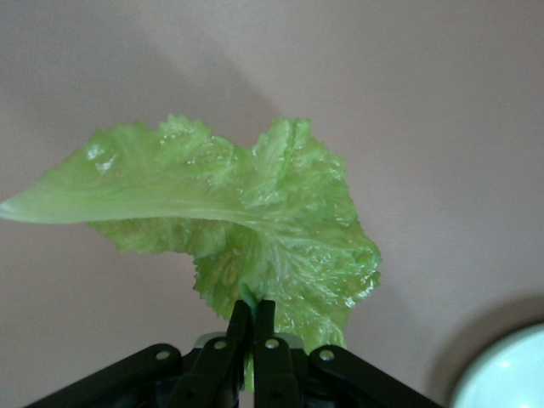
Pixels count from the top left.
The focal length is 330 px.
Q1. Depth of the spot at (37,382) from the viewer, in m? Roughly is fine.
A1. I'd estimate 0.31 m.

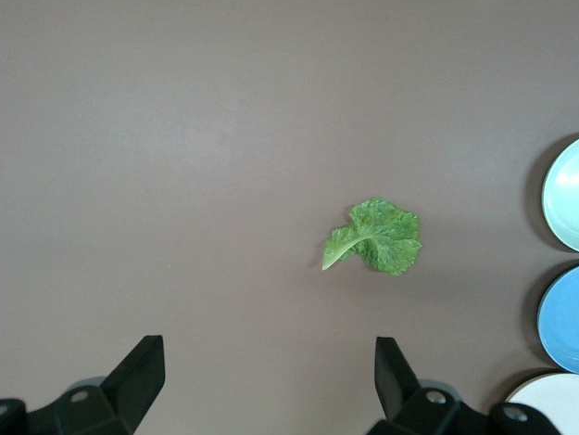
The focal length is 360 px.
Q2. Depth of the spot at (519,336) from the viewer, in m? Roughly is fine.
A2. I'd estimate 0.61 m.

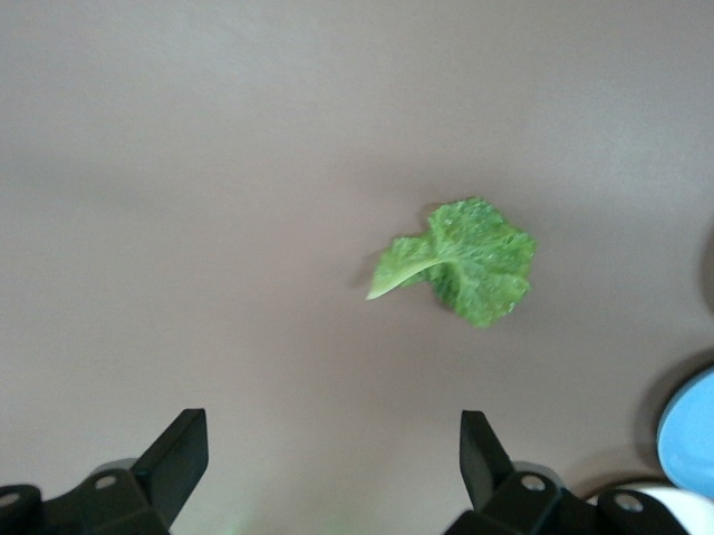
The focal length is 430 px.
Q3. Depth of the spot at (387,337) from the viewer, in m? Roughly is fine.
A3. I'd estimate 0.49 m.

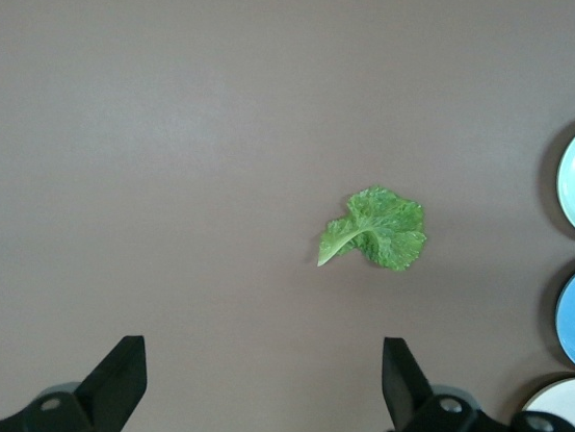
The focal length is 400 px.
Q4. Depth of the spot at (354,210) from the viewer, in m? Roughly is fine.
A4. I'd estimate 0.61 m.

